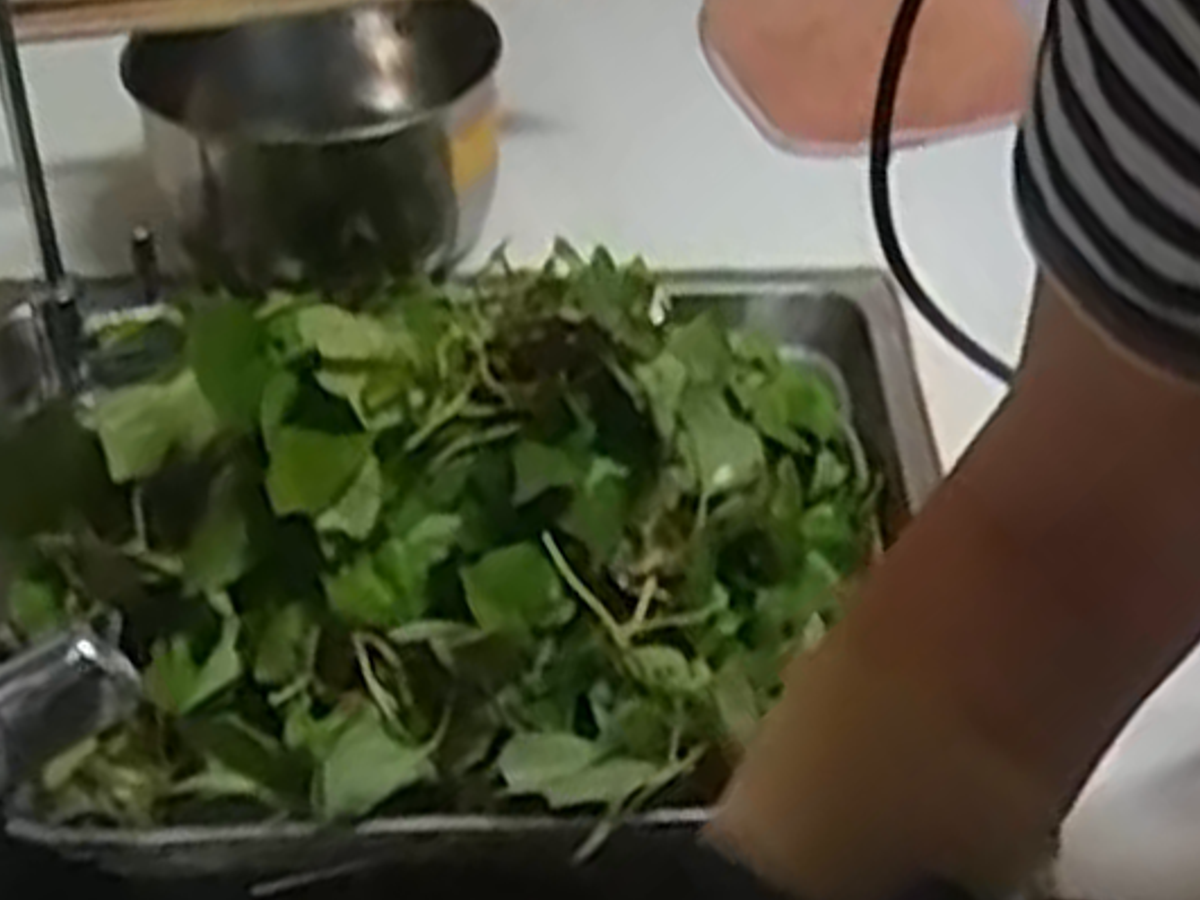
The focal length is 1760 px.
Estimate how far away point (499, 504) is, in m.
0.571
